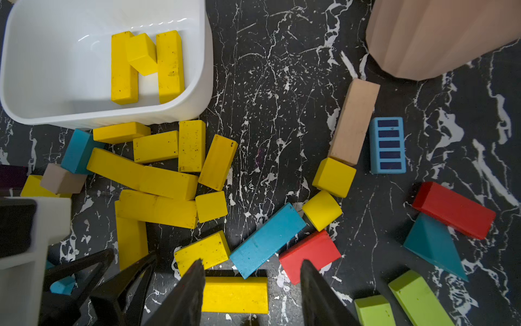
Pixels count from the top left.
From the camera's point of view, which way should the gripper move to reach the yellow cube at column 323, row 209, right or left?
Right.

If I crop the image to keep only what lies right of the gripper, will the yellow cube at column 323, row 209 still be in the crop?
Yes.

